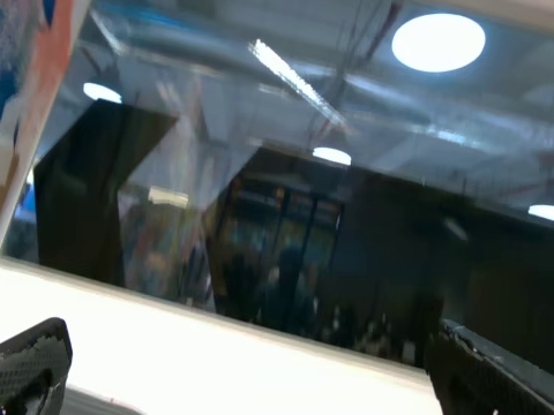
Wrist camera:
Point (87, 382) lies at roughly 0.742 metres from the camera.
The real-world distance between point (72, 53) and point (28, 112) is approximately 0.207 metres.
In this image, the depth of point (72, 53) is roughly 0.876 metres.
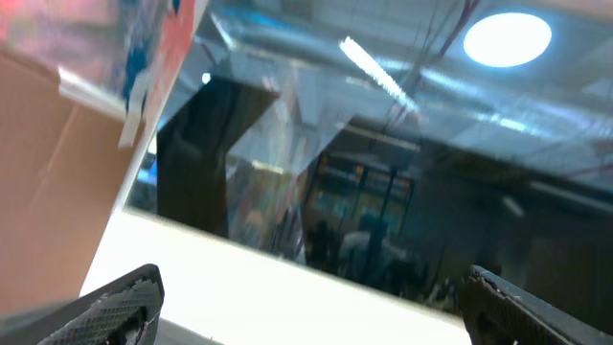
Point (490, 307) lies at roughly 0.078 metres from the camera.
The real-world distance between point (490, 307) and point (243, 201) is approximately 0.776 metres.
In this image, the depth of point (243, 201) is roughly 0.821 metres.
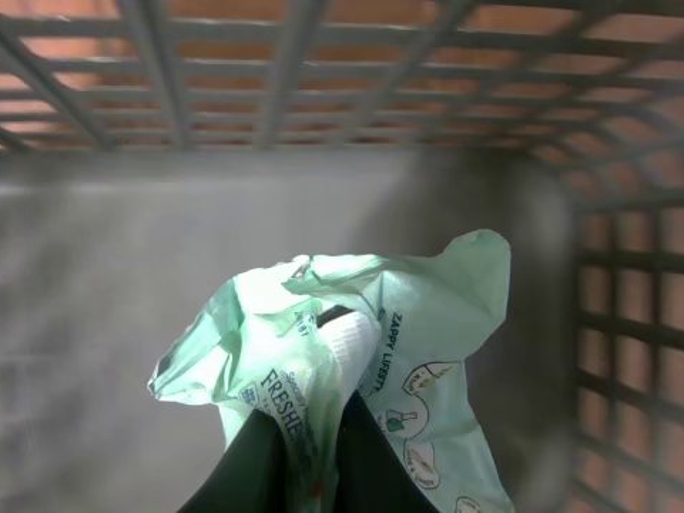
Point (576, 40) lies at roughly 0.138 metres from the camera.
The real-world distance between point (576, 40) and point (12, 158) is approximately 0.231 metres.
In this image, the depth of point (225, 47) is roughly 0.121 metres.
